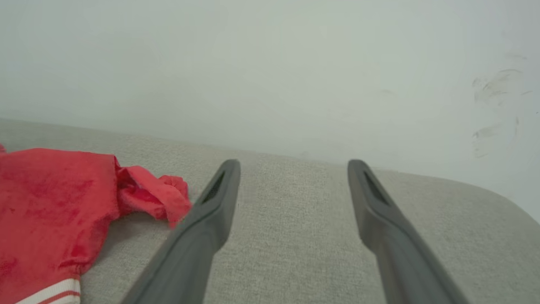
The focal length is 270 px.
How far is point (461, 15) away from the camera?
0.421 m

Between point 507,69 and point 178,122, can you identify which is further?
point 178,122

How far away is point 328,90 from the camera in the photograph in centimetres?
52.0

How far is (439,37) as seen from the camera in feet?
1.450

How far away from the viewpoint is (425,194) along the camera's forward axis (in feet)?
1.107

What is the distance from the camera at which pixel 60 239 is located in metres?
0.211

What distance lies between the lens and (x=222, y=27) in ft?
1.645

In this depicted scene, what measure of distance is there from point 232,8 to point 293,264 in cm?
44.4

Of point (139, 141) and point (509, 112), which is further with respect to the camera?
point (509, 112)

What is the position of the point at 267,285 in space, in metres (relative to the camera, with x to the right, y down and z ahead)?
(-0.002, 0.102, 0.205)

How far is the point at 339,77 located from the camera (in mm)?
505

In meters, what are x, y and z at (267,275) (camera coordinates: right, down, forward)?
(-0.002, 0.097, 0.212)

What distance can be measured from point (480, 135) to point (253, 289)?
0.543 m

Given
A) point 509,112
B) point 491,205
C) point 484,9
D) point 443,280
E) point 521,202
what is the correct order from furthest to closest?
point 521,202
point 509,112
point 484,9
point 491,205
point 443,280

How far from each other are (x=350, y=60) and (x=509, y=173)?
42.0cm

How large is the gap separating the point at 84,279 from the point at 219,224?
0.588ft

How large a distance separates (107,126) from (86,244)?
521 mm

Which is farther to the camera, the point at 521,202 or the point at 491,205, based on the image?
the point at 521,202

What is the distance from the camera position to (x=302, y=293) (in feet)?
0.660

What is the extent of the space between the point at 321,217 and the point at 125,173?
19.1 cm

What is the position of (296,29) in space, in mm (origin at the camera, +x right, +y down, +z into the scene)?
(47, -219, 481)

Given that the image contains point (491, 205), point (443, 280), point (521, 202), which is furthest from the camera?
point (521, 202)

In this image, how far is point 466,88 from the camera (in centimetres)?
47.0
